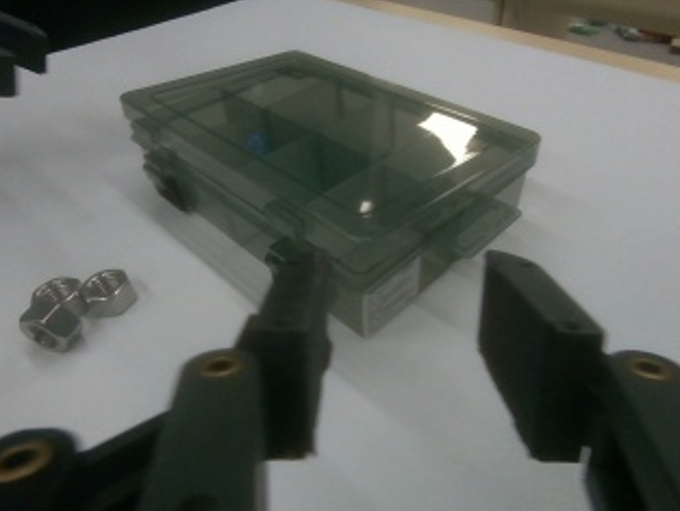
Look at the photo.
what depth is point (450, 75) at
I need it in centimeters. It's about 41.0 centimeters away.
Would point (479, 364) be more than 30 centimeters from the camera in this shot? No
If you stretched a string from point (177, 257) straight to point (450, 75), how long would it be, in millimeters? Roughly 289 millimeters in a straight line.
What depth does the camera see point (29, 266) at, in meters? 0.259 meters or so.
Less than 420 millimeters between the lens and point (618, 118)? Yes
